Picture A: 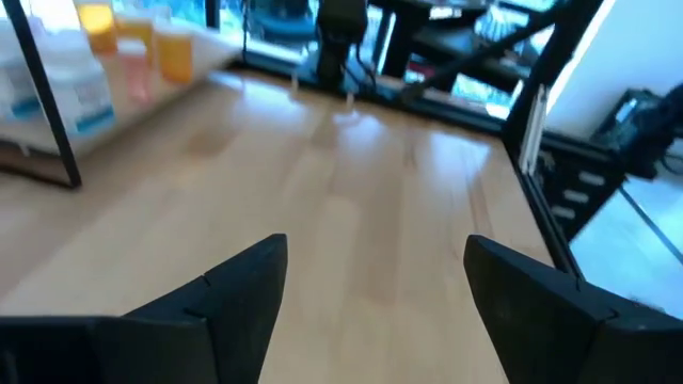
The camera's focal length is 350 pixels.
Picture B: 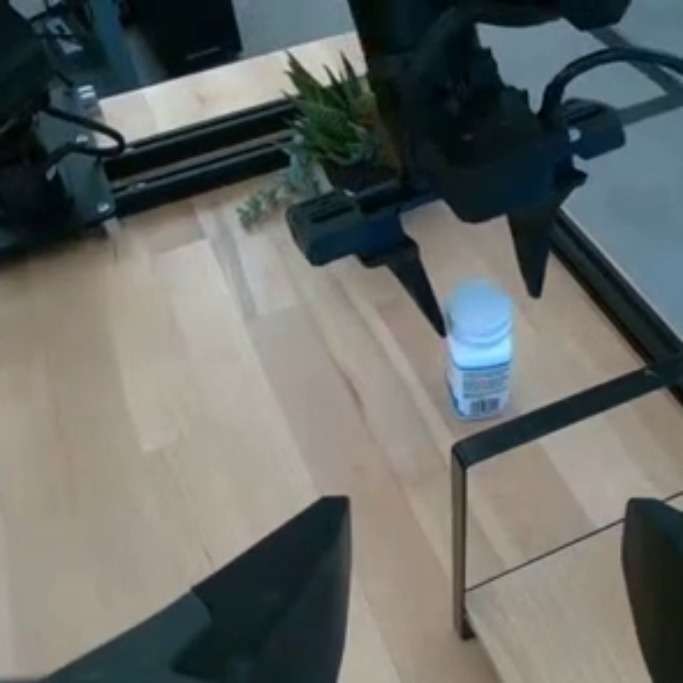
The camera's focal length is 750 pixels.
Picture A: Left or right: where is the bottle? left
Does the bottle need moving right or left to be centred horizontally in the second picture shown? left
